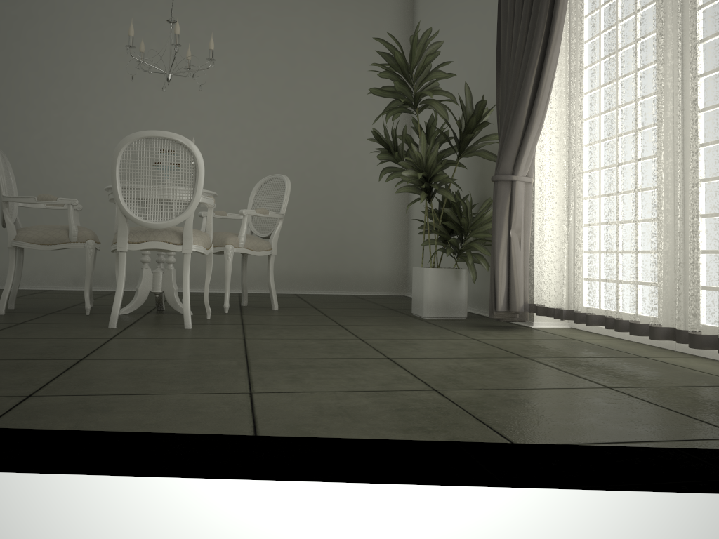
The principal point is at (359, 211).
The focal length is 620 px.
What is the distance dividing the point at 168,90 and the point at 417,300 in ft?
12.2

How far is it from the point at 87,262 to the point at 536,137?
289 centimetres

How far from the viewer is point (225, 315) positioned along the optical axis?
164 inches

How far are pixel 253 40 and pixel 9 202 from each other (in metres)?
3.42

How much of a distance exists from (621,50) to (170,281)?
3.05 m

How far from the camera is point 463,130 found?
4.35 metres

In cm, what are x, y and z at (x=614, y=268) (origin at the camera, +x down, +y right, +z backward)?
(29, 126, -307)

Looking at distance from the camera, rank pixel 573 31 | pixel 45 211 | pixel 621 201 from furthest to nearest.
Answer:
pixel 45 211 → pixel 573 31 → pixel 621 201

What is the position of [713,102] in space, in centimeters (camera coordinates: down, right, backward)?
(-43, 142, -248)

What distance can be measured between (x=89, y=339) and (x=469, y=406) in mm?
1918

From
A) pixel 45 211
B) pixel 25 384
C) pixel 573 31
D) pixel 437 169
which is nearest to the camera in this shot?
pixel 25 384

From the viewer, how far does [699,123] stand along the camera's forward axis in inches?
97.5

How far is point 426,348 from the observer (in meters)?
2.90

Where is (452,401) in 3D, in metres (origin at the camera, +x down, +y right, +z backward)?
(0.57, 0.28, -1.84)

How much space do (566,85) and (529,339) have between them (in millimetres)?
1482

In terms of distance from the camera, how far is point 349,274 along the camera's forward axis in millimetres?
6796

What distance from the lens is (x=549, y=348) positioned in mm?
3020

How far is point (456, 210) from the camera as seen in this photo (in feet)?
15.4

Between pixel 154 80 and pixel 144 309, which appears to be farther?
pixel 154 80

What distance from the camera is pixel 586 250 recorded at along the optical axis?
10.9ft

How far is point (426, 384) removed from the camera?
6.81ft

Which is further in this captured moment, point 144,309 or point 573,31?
point 144,309
